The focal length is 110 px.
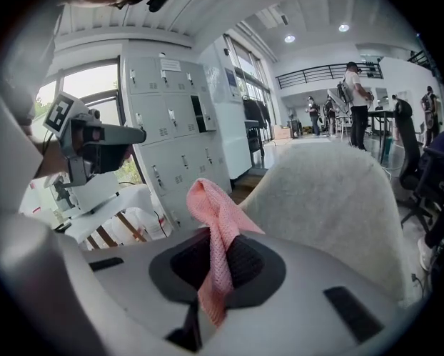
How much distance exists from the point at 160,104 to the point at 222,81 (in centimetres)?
173.3

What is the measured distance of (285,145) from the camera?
9.124 ft

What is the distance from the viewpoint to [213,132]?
1.184 m

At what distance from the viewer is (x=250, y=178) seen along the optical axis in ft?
5.086

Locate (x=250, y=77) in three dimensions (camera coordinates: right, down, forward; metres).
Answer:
(0.984, -3.456, 2.794)

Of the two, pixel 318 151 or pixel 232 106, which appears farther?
pixel 232 106

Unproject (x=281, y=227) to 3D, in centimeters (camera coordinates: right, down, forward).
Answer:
(15.9, 13.1, 25.3)

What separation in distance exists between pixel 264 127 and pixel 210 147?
192.6 cm

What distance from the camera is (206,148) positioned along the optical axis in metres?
1.138

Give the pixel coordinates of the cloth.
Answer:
(219, 222)

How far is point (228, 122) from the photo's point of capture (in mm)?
1275

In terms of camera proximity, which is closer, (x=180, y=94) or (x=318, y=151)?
(x=318, y=151)

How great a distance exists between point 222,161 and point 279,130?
12.987 feet

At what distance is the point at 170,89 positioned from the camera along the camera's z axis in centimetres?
76.0

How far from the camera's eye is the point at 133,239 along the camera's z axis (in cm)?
74.0

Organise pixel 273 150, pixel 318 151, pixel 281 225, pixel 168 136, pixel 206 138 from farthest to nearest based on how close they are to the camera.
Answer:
pixel 273 150 → pixel 206 138 → pixel 168 136 → pixel 281 225 → pixel 318 151

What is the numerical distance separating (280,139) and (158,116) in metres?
4.378

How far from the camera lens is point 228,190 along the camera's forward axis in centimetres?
145.8
